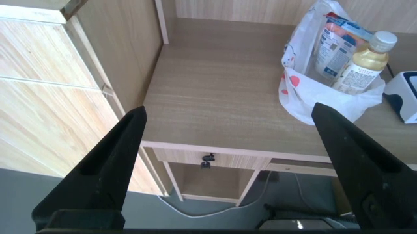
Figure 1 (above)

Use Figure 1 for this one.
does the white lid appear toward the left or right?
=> right
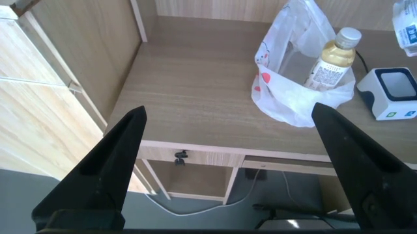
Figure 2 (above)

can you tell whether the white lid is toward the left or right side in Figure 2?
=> right
